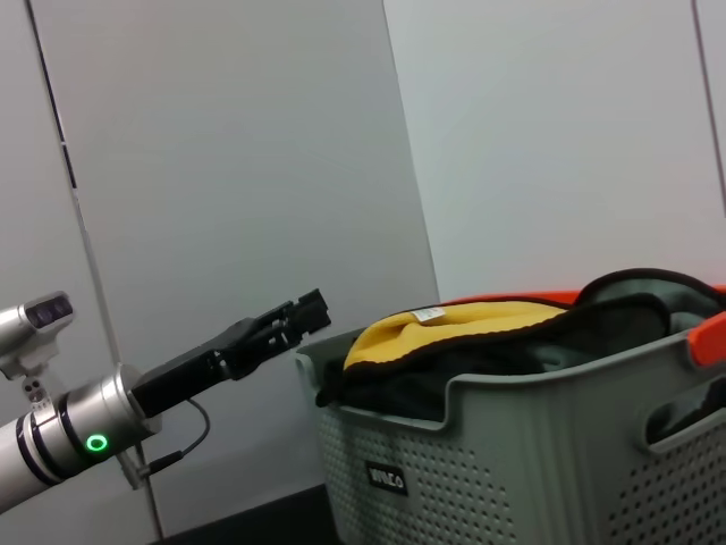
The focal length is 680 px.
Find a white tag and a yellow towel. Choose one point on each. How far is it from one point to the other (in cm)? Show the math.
White tag: at (424, 315), depth ~ 55.5 cm
Yellow towel: at (397, 335), depth ~ 56.3 cm
Difference across the image ~ 2.8 cm
Depth difference = 56.3 - 55.5 = 0.8 cm
Distance = sqrt(difference across the image**2 + depth difference**2) = sqrt(2.8**2 + 0.8**2) = 2.9 cm
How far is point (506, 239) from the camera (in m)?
0.753
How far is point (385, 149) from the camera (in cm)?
86.3
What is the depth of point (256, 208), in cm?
79.9
